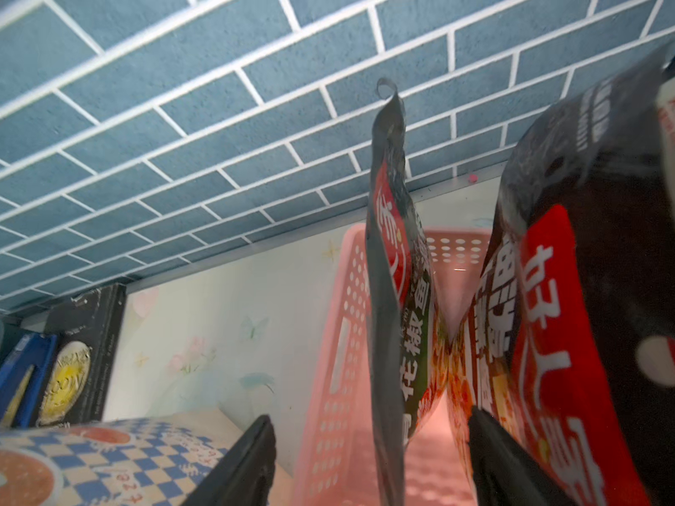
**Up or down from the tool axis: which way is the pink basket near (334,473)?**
Down

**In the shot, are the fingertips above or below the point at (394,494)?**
Above

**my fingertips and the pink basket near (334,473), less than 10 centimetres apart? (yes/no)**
No

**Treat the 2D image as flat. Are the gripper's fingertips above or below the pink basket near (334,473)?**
Above

